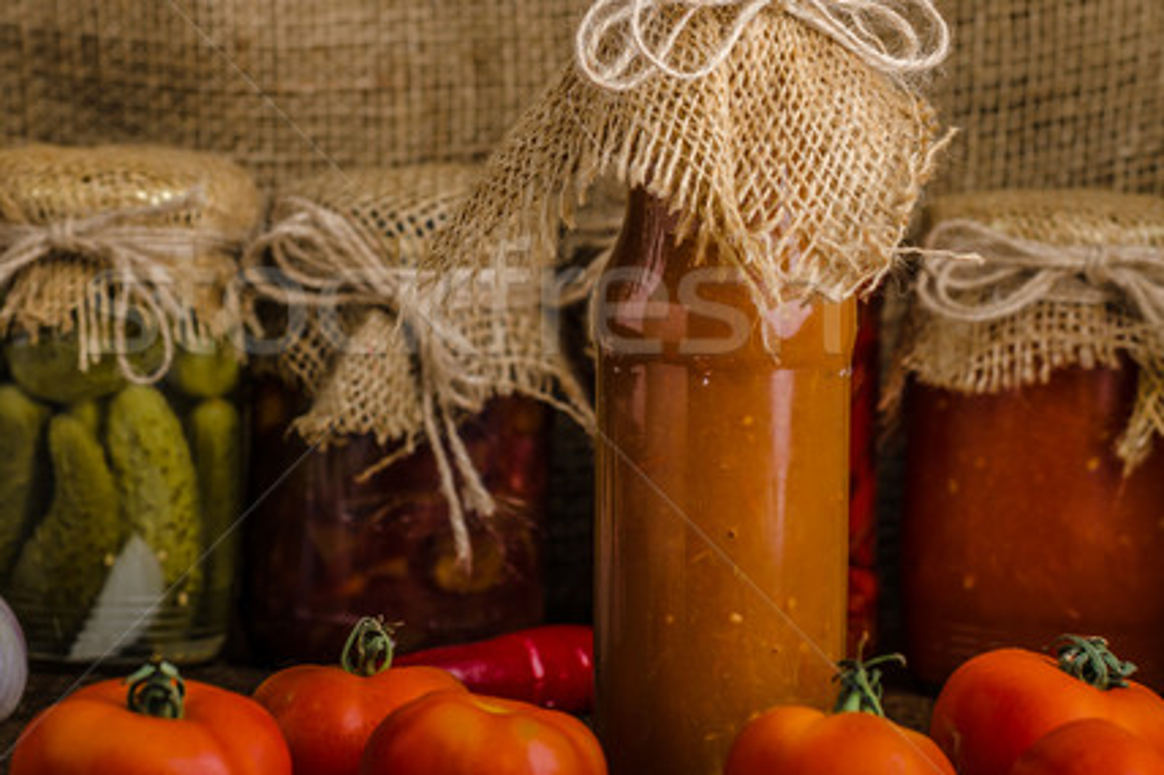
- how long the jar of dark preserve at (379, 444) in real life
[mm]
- Roughly 148 mm
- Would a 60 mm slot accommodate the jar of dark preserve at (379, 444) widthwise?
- No
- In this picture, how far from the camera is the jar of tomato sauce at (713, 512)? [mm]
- Roughly 677 mm
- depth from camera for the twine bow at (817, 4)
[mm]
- Roughly 671 mm
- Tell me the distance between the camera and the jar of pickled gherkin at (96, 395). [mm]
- Roughly 834 mm
